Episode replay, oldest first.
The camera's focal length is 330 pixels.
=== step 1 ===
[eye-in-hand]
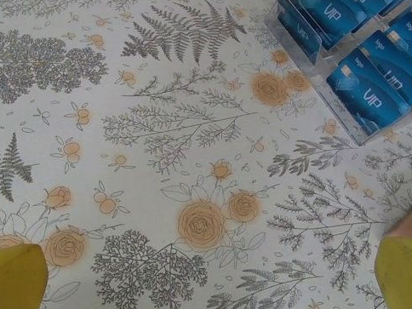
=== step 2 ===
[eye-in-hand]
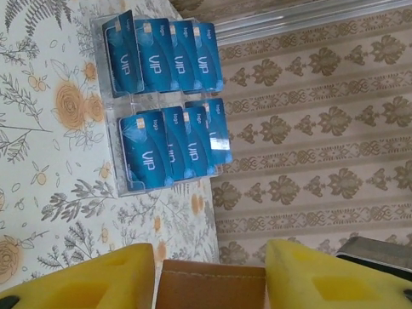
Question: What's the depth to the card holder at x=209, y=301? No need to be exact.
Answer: Looks like 95 mm.

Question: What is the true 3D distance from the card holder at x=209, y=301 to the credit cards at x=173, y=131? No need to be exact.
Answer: The distance is about 305 mm.

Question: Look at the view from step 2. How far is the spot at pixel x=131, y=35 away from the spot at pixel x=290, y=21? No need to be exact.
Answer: The distance is about 539 mm.

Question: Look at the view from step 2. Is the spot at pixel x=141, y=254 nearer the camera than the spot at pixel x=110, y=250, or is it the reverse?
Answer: The spot at pixel x=141, y=254 sits closer.

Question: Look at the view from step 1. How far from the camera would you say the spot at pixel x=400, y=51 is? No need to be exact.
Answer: Its depth is about 335 mm.

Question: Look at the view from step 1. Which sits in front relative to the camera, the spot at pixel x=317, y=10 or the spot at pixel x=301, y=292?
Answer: The spot at pixel x=301, y=292, it seems.

